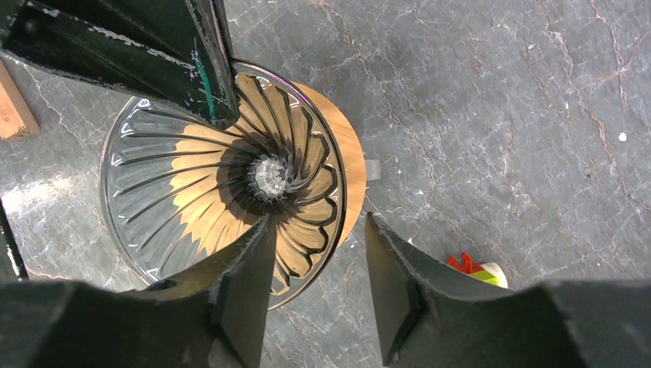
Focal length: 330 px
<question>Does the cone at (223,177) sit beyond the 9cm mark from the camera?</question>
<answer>yes</answer>
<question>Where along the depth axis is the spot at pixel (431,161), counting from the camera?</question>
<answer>Around 29.0cm.</answer>
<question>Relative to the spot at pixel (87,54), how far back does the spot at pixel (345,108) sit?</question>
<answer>18.3cm, approximately.</answer>
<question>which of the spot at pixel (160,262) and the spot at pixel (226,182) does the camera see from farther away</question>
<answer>The spot at pixel (226,182), I'd say.</answer>
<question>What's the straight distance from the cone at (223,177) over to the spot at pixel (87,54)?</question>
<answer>I get 9.5cm.</answer>
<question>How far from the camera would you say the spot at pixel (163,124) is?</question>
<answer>It's roughly 15.6cm from the lens.</answer>
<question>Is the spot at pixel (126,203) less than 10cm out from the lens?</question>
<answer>no</answer>
